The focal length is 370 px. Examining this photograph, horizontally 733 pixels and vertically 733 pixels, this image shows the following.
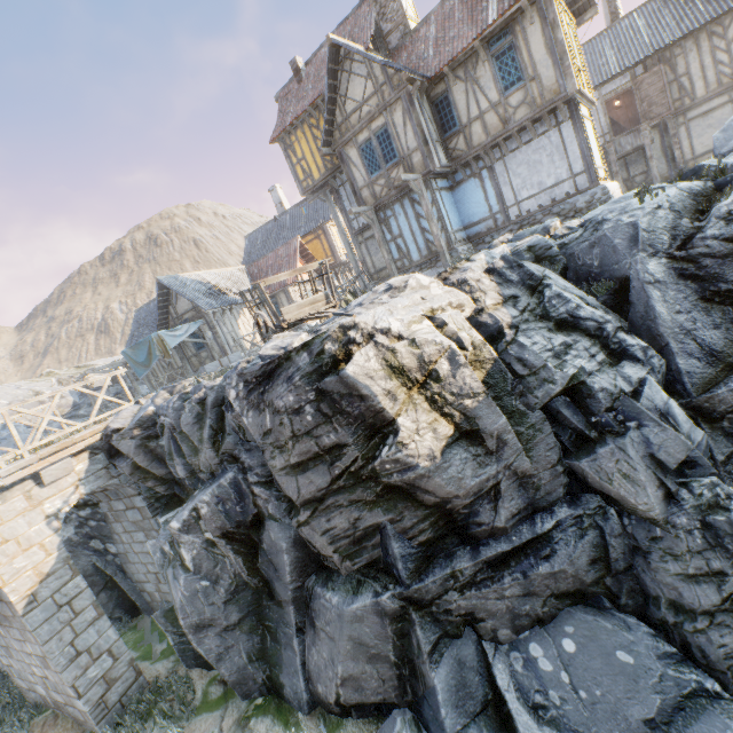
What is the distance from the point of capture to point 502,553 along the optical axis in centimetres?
621

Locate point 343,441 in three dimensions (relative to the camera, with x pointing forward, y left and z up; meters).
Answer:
(6.22, 0.40, -1.27)

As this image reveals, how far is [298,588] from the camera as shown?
23.2 ft

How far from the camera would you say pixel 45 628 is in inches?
306

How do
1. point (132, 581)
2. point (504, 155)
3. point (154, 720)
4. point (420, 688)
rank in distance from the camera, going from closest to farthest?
1. point (420, 688)
2. point (154, 720)
3. point (132, 581)
4. point (504, 155)

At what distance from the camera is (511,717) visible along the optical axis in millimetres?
5879

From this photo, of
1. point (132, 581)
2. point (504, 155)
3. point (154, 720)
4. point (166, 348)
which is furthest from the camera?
point (166, 348)

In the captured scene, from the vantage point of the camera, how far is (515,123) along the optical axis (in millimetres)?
12781

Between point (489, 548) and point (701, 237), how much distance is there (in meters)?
7.30

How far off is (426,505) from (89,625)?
331 inches

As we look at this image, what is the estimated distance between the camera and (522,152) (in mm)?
13539

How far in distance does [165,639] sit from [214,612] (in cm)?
481

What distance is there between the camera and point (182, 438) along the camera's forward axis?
818cm

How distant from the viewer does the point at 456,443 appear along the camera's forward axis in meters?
6.22

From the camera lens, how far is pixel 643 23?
18328 mm

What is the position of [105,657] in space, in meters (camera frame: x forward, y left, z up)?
(8.49, 6.04, -6.75)

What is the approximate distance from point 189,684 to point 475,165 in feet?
61.1

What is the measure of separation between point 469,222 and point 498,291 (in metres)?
9.84

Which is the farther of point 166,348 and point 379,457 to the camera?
point 166,348

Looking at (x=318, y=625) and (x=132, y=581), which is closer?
(x=318, y=625)

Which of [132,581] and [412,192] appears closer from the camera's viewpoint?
[132,581]

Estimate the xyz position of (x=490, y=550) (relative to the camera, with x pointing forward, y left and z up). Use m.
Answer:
(6.25, -2.12, -3.13)

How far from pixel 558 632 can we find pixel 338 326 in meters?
6.35
